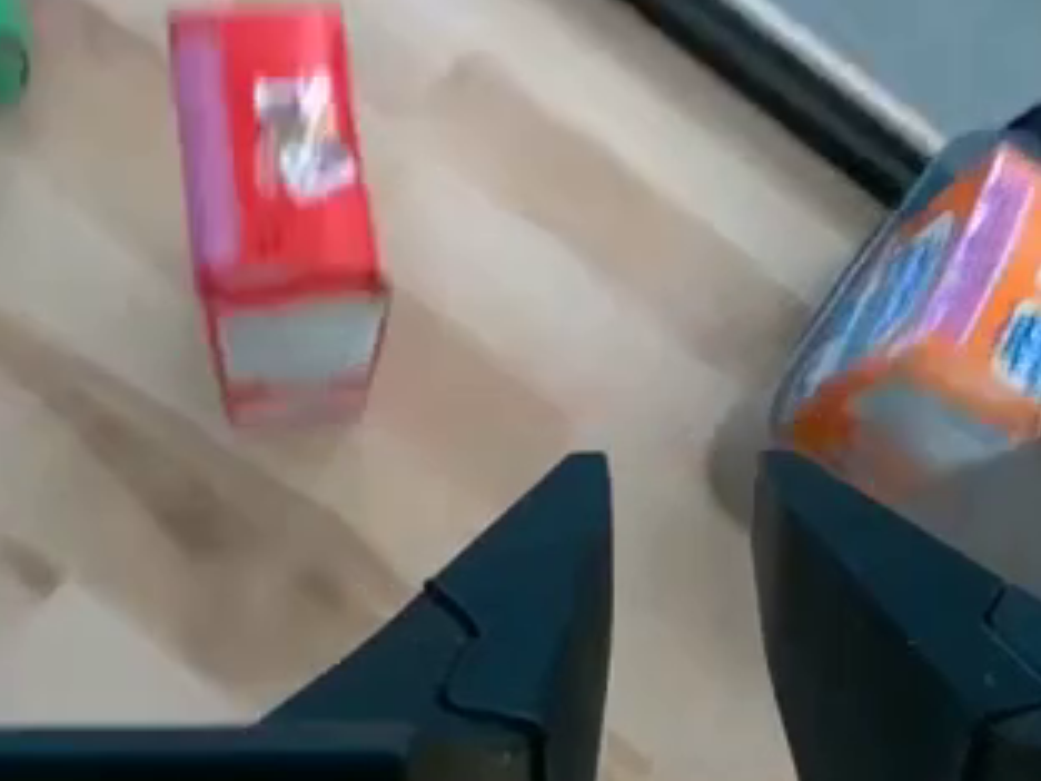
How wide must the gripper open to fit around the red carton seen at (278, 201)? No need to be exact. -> About 4 centimeters.
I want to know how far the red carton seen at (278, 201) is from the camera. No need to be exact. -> About 23 centimeters.
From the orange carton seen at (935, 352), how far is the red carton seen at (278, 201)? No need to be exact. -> About 15 centimeters.
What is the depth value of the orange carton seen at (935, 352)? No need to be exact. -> About 26 centimeters.
